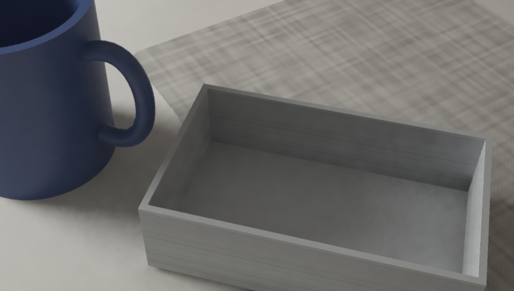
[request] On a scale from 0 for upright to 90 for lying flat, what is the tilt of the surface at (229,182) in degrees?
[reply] Approximately 90°.
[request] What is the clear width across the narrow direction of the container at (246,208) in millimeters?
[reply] Approximately 84 millimetres.
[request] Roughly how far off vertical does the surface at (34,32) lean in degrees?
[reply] Approximately 1°.
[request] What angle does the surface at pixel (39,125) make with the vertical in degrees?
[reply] Approximately 1°.
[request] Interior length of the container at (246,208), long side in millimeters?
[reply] Approximately 142 millimetres.
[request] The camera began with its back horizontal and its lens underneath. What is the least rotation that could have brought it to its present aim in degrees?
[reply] Approximately 46°.
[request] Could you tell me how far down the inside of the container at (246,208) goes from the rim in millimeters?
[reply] Approximately 39 millimetres.
